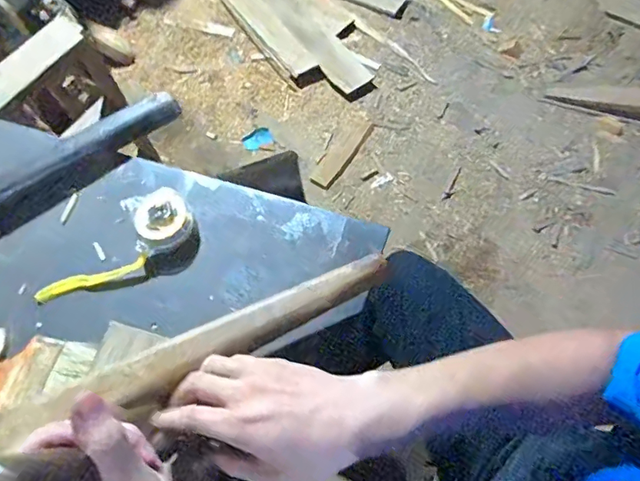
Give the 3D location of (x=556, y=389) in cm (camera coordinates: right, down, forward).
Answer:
(18.9, 11.9, 36.6)

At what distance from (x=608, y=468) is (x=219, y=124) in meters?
1.488

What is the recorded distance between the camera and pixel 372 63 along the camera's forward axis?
1634 mm

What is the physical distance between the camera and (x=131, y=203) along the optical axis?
0.498 meters

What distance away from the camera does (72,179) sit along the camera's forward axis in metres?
0.537

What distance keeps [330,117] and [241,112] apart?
0.316 meters

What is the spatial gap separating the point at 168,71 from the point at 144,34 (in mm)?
185

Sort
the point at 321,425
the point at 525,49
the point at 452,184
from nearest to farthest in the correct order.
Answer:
the point at 321,425, the point at 452,184, the point at 525,49

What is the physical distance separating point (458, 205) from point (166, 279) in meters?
1.045

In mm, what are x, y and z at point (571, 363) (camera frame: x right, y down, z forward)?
(207, 101, 378)

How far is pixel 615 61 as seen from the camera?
1528mm

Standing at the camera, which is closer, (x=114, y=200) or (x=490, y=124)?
(x=114, y=200)

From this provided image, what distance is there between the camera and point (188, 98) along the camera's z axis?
167.6 centimetres

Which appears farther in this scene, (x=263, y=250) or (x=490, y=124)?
(x=490, y=124)

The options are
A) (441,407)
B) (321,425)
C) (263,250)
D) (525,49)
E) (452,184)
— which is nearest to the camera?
(321,425)

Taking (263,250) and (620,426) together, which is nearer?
(620,426)

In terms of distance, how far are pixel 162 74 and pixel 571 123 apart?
1.411 metres

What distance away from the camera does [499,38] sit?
162.9 centimetres

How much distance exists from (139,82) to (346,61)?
0.741m

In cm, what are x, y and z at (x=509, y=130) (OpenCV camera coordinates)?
(60.7, -35.4, 147.2)

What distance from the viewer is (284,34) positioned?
163.3 cm

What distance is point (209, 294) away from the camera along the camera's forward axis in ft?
1.549

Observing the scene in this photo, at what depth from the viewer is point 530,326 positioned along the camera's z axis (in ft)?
3.734
